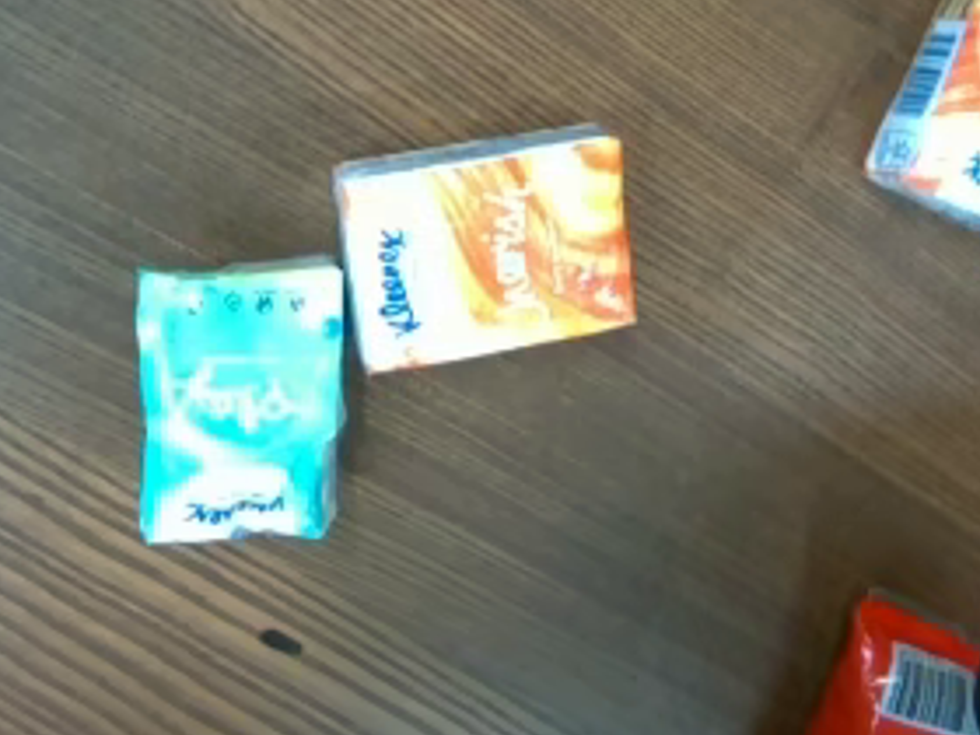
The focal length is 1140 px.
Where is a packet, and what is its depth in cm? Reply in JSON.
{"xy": [239, 327], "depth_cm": 27.5}
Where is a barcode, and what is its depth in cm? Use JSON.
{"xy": [929, 684], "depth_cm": 32.9}
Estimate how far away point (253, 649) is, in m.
0.328
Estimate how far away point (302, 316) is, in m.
0.278
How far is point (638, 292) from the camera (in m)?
0.326
